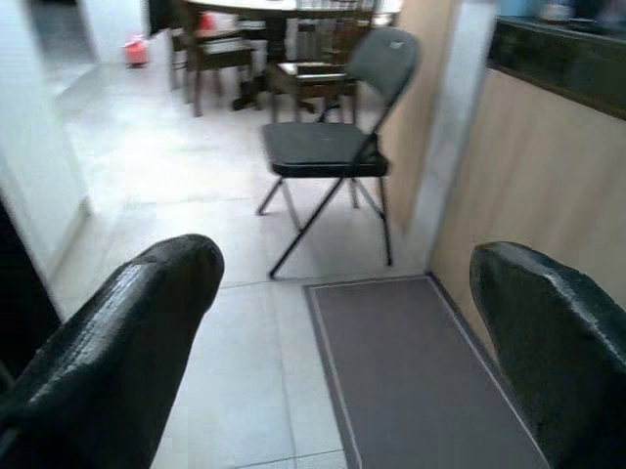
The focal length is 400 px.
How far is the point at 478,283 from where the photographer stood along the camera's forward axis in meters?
0.101

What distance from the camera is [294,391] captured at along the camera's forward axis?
1.015 m

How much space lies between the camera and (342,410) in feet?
3.184

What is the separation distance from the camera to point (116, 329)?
62 mm

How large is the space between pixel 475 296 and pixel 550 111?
0.901m

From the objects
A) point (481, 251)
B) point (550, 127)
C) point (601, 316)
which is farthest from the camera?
point (550, 127)

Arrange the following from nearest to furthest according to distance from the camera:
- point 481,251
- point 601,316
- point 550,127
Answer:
point 601,316, point 481,251, point 550,127

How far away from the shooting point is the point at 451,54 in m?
1.119

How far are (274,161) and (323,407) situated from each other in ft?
2.219

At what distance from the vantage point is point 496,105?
97.4 cm

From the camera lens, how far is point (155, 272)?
76 millimetres

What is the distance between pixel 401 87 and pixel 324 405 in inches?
32.44

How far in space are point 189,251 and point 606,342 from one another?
0.079m

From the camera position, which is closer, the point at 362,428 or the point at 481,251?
the point at 481,251

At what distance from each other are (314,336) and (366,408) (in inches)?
10.13

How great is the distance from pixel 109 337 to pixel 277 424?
99.3 cm

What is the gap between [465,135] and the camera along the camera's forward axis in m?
1.110

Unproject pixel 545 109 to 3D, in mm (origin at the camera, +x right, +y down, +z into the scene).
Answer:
(496, -259, 845)

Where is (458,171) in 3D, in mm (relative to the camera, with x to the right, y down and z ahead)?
(426, -175, 1167)

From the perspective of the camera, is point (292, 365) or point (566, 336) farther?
point (292, 365)

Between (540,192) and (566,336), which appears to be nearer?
(566,336)

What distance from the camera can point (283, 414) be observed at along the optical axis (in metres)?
0.964

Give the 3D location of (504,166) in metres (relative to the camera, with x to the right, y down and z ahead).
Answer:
(0.470, -0.158, 0.974)
